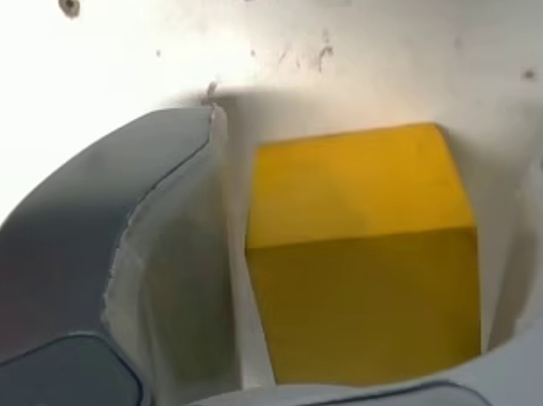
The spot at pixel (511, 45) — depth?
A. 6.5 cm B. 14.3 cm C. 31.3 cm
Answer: B
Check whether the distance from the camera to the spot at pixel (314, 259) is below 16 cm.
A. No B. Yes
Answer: B
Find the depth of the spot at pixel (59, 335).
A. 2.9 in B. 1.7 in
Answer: A
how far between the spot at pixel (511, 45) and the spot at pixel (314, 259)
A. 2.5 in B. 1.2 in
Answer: A
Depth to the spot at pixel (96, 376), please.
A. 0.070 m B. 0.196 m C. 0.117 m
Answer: A
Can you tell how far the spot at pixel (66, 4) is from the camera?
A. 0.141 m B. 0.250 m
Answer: A
